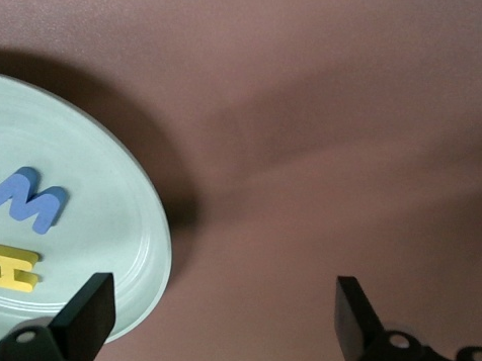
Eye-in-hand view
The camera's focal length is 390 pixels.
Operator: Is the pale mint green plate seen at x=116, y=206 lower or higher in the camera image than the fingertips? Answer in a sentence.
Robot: In the camera image, the pale mint green plate seen at x=116, y=206 appears higher than the fingertips.
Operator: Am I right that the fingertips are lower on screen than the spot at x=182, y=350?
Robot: No.
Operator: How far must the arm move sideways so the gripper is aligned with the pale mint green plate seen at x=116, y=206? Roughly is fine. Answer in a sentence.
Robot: The left-right offset of the pale mint green plate seen at x=116, y=206 with respect to the end effector is 3 inches to the left.
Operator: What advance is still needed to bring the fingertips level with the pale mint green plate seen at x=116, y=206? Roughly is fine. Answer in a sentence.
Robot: The approach-axis offset between the TCP and the pale mint green plate seen at x=116, y=206 is 3 inches.
